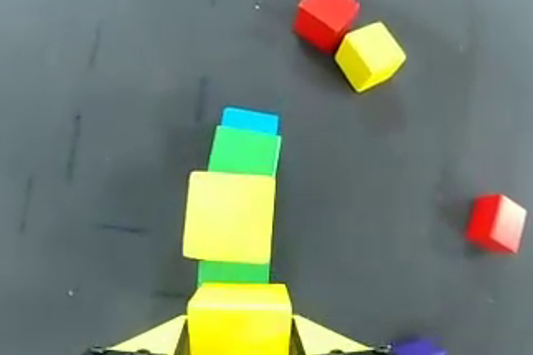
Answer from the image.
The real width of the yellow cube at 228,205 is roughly 1.1 in.
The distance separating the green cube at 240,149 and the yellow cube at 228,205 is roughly 1.6 in.
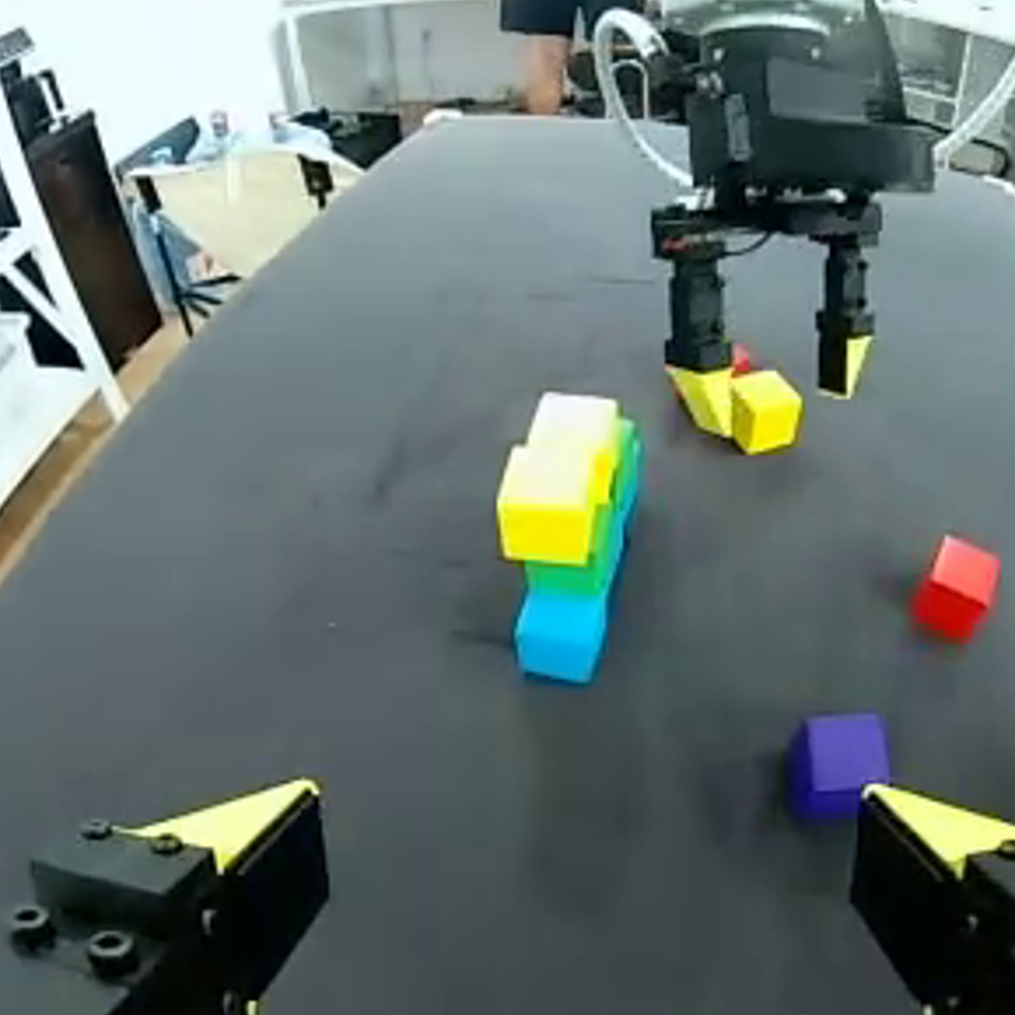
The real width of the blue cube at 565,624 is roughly 1.3 in.
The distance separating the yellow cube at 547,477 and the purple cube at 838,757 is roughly 5.7 in.
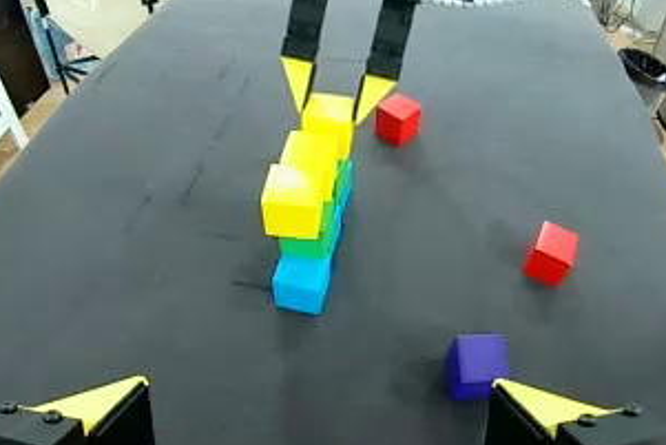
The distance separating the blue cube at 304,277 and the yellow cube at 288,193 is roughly 2.4 in.
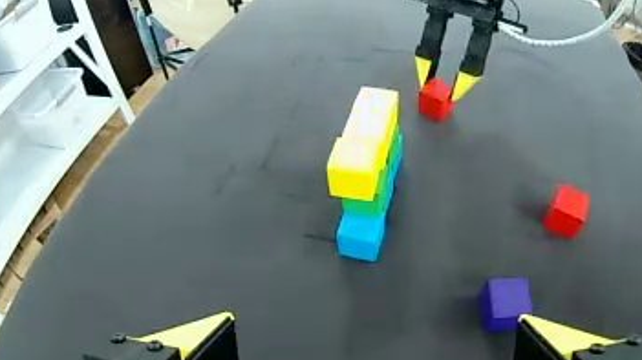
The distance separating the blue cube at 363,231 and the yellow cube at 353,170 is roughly 2.3 in.
